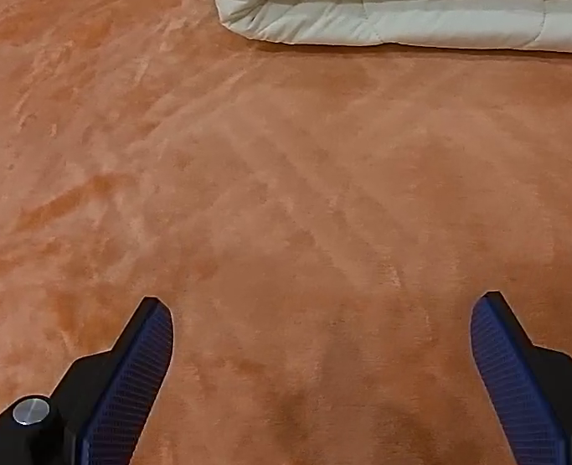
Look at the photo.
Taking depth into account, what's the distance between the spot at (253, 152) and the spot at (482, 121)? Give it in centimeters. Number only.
12.6
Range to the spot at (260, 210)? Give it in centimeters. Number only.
26.0
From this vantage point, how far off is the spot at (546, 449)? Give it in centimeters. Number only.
7.3
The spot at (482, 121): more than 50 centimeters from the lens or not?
No.
